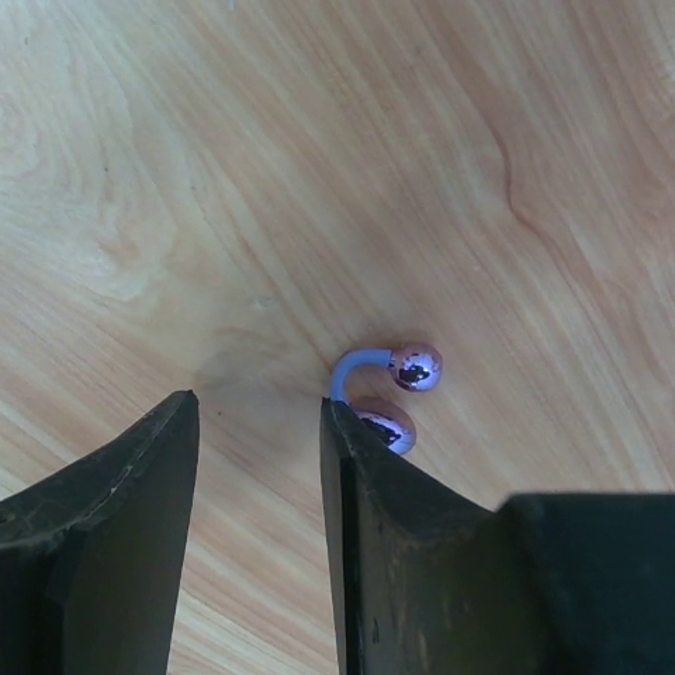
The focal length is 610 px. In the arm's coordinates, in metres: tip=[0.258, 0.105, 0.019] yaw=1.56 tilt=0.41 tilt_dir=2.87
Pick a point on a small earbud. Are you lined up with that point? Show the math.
Small earbud: pixel (412, 362)
Going straight down, the gripper lands at: (254, 387)
Error right in the image ≈ 0.041 m
Error up in the image ≈ 0.007 m
Image right, in the arm's axes = (cos(yaw), sin(yaw)) = (cos(1.56), sin(1.56)) = (0.011, 1.000)
Image up, in the arm's axes = (-sin(yaw), cos(yaw)) = (-1.000, 0.011)
Move = error right × image right + error up × image up = 0.041 × (0.011, 1.000) + 0.007 × (-1.000, 0.011) = (-0.007, 0.041) m
Target = tip + move = (0.258, 0.105) + (-0.007, 0.041) = (0.251, 0.146) m
Distance to move = √((-0.007)² + 0.041²) = 0.042 m
Lined up (within 0.02 m)? 0.042 ≥ 0.02, so no
